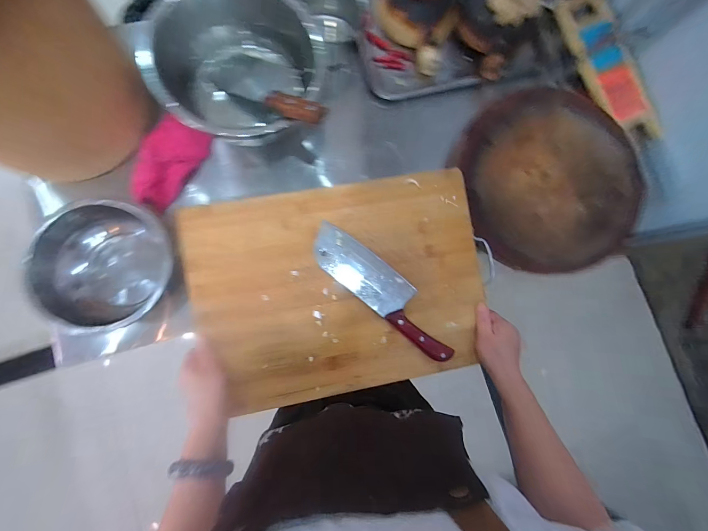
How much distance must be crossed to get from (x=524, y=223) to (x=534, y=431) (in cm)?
34.9

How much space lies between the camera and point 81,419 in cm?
164.3

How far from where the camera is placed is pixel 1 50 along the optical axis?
323mm

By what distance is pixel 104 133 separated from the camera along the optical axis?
0.47 m

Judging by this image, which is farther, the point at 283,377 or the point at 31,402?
the point at 31,402

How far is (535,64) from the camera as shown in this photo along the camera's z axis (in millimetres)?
670

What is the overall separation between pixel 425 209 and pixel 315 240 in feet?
0.60

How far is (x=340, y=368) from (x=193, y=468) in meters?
0.22

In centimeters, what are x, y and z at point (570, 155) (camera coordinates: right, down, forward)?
(42.4, -21.6, 59.8)

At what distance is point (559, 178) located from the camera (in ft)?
1.86

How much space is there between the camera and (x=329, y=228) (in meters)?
0.47

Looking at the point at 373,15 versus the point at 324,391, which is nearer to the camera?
the point at 324,391

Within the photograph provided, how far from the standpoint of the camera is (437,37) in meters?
0.61

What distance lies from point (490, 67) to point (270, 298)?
0.62m

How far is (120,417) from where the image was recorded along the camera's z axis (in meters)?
1.76

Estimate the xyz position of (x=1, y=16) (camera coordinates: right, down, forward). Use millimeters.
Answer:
(-362, -255, 313)

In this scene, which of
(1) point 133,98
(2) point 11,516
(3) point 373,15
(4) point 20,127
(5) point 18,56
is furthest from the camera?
(2) point 11,516

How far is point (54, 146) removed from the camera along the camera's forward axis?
0.43 metres

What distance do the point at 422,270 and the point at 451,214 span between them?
103 millimetres

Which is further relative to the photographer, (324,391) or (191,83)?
(191,83)

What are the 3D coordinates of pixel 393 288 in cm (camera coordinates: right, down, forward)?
(6.1, 3.6, 47.0)

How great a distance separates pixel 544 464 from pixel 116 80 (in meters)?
0.80

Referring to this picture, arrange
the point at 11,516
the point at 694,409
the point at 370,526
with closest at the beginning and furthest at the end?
the point at 370,526, the point at 11,516, the point at 694,409
